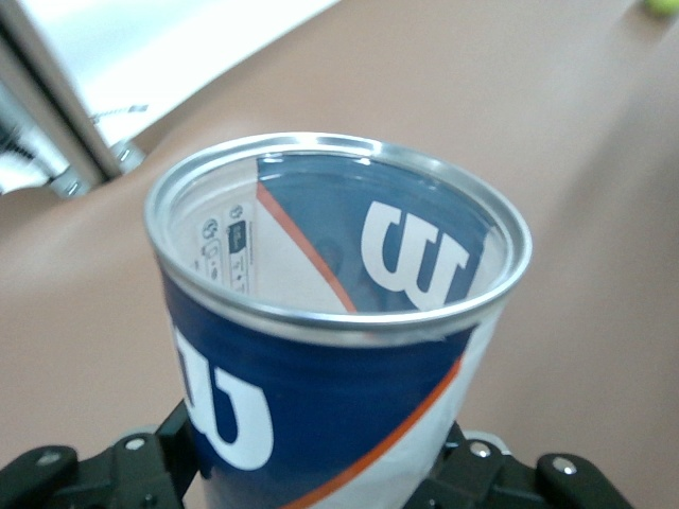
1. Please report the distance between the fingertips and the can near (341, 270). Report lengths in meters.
Around 0.059m to the can near (341, 270).
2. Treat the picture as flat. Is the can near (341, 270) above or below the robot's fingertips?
In the picture, the can near (341, 270) is above the robot's fingertips.
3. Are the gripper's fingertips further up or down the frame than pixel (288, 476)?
In the frame, the gripper's fingertips appear further up.
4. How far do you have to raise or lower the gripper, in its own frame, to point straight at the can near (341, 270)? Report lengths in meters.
It's 0.056m up in the gripper's frame.
